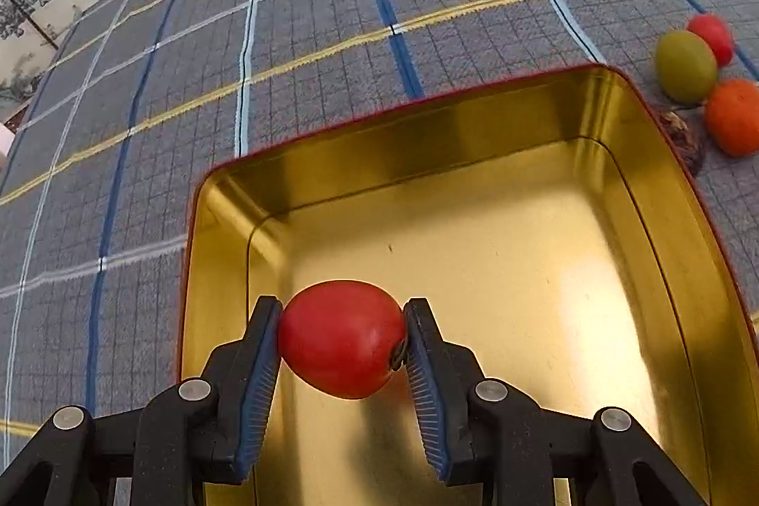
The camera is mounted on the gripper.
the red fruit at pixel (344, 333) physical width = 3.2 cm
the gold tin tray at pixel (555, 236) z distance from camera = 15.6 cm
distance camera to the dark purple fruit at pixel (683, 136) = 13.2 cm
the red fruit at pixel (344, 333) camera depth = 9.9 cm
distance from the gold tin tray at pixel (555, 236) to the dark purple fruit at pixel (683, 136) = 7.1 cm
